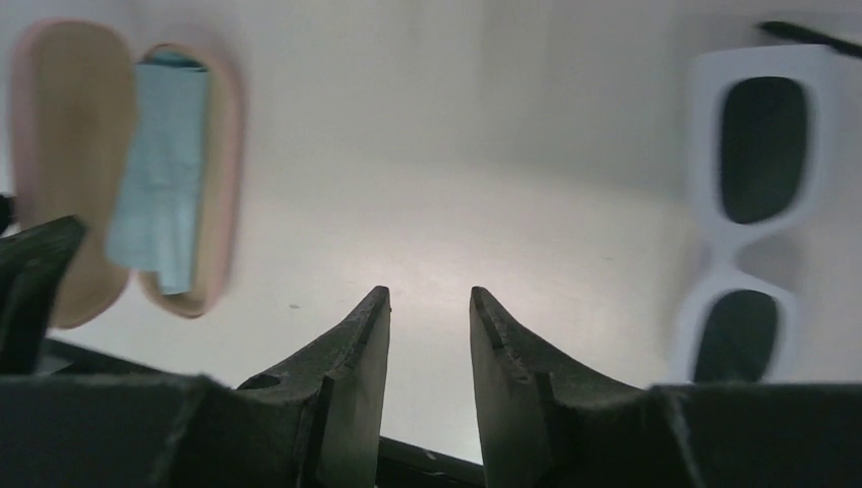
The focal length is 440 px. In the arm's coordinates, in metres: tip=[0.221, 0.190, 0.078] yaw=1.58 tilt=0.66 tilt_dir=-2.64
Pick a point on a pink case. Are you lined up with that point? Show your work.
Pink case: pixel (73, 111)
Where the gripper would land if it went straight down: (481, 234)
Error right in the image: about -0.184 m
Error up in the image: about 0.059 m
Image right, in the arm's axes = (cos(yaw), sin(yaw)) = (cos(1.58), sin(1.58)) = (-0.009, 1.000)
Image up, in the arm's axes = (-sin(yaw), cos(yaw)) = (-1.000, -0.009)
Move = error right * image right + error up * image up = -0.184 * (-0.009, 1.000) + 0.059 * (-1.000, -0.009) = (-0.057, -0.185) m
Target = tip + move = (0.221, 0.190) + (-0.057, -0.185) = (0.164, 0.005) m
Length of the move = sqrt((-0.057)^2 + (-0.185)^2) = 0.194 m
Lined up (within 0.02 m)? 0.194 >= 0.02, so no
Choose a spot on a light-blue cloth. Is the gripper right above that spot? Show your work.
Light-blue cloth: pixel (150, 244)
Where the gripper would land if it went straight down: (481, 234)
Error right in the image: about -0.199 m
Error up in the image: about -0.020 m
Image right, in the arm's axes = (cos(yaw), sin(yaw)) = (cos(1.58), sin(1.58)) = (-0.009, 1.000)
Image up, in the arm's axes = (-sin(yaw), cos(yaw)) = (-1.000, -0.009)
Move = error right * image right + error up * image up = -0.199 * (-0.009, 1.000) + (-0.020) * (-1.000, -0.009) = (0.022, -0.199) m
Target = tip + move = (0.221, 0.190) + (0.022, -0.199) = (0.243, -0.009) m
Length of the move = sqrt(0.022^2 + (-0.199)^2) = 0.200 m
Lined up (within 0.02 m)? 0.200 >= 0.02, so no
